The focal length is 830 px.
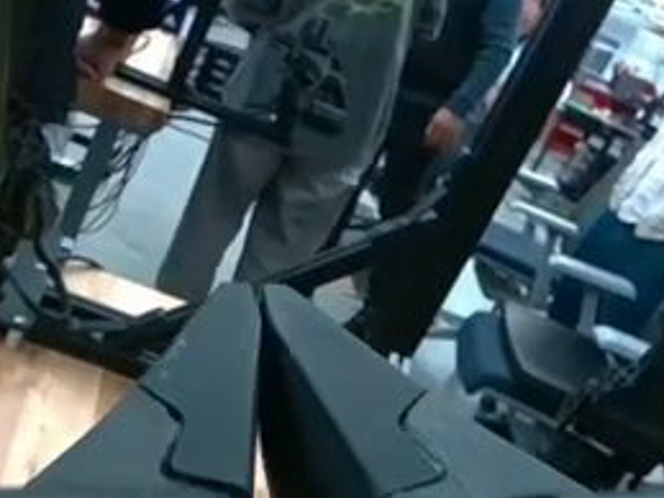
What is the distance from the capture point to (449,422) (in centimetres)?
7.2

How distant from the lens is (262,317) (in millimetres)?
94

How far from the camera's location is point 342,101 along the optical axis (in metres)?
1.66

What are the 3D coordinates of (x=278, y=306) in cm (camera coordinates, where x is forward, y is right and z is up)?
(9.8, -0.7, -0.7)

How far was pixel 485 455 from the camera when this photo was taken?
6.7cm

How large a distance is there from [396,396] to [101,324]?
0.70 metres

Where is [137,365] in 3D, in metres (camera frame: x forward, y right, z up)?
(0.743, -0.178, -0.105)

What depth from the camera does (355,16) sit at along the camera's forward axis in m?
1.63

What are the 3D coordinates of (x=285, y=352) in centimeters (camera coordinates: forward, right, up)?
(8.5, -0.5, -1.0)

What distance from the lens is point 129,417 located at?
0.07m

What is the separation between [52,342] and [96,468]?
0.71 meters

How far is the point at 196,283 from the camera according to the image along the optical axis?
1850 mm

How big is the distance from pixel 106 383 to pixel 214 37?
115.2cm

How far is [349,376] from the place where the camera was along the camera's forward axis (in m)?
0.08

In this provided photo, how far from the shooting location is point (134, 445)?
0.06 meters

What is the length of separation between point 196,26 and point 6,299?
1.13 metres

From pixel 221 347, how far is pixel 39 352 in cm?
67.5
